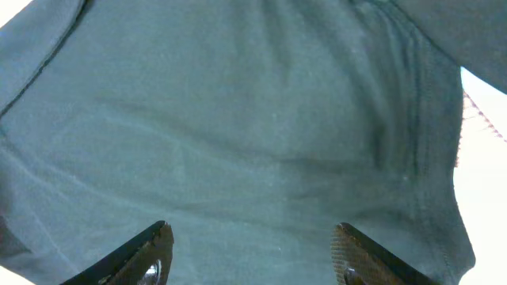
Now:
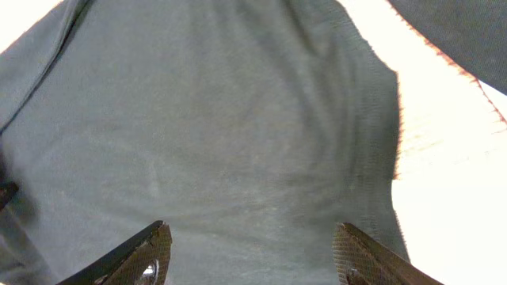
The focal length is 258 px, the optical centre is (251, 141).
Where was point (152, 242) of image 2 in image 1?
on the gripper
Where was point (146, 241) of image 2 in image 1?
on the gripper
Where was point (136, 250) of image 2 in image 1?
on the gripper
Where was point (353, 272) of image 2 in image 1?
on the gripper
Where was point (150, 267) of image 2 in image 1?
on the gripper
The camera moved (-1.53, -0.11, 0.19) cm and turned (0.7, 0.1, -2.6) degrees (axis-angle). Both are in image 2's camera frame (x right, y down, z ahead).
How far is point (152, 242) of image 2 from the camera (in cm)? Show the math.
In image 1: it moves with the camera, so can't triangulate
Estimated depth ≈ 8.0 cm
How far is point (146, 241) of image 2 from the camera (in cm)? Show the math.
In image 1: it moves with the camera, so can't triangulate
Estimated depth ≈ 7.5 cm
